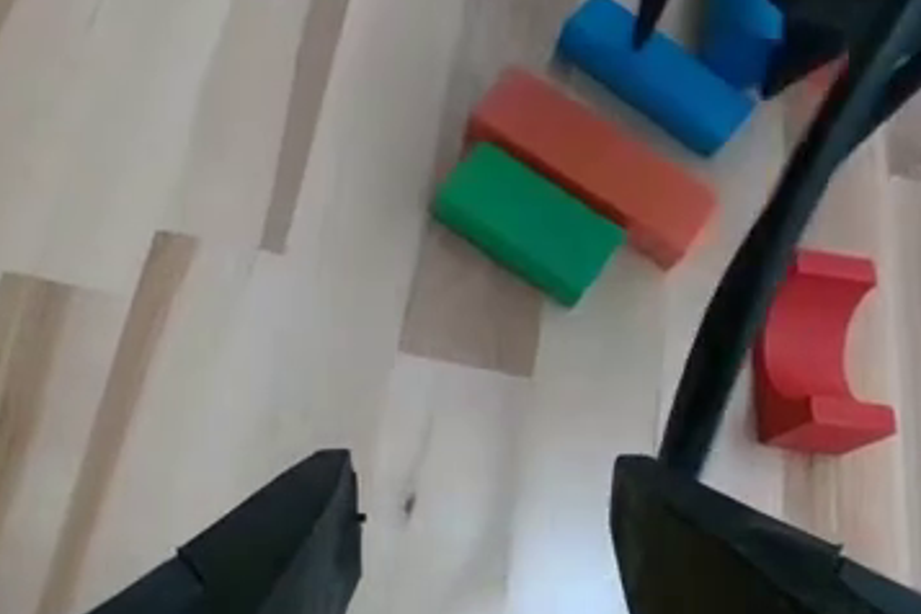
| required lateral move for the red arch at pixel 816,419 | Right |
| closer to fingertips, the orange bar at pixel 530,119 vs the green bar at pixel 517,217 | The green bar |
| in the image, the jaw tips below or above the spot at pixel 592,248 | Below |
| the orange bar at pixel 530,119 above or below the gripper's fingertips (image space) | Above |
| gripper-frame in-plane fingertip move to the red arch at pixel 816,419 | Right: 11.3 centimetres, down: 5.5 centimetres |
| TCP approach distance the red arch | 13.3 centimetres |
